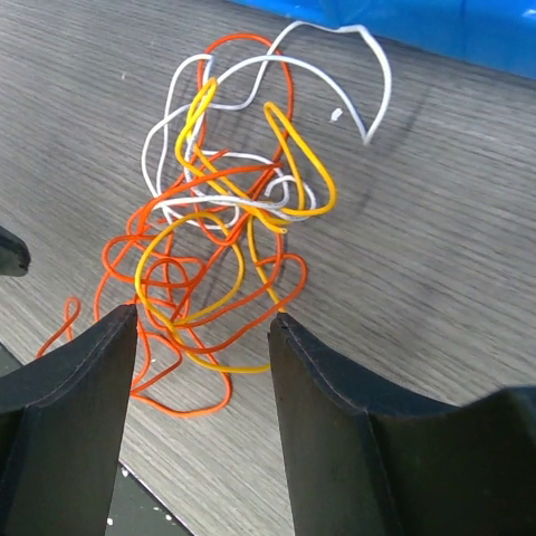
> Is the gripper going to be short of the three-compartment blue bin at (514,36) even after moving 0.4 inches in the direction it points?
yes
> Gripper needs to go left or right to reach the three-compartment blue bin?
right
